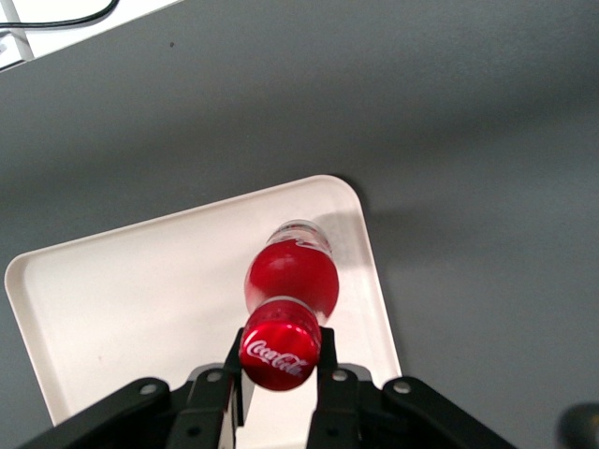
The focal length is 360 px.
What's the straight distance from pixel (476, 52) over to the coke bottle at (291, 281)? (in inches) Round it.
10 in
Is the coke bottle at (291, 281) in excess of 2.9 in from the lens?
yes
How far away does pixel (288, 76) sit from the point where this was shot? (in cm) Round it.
31 cm
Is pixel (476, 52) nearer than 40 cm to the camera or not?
yes
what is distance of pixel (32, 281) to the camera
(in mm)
363 mm
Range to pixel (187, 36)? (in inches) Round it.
12 in
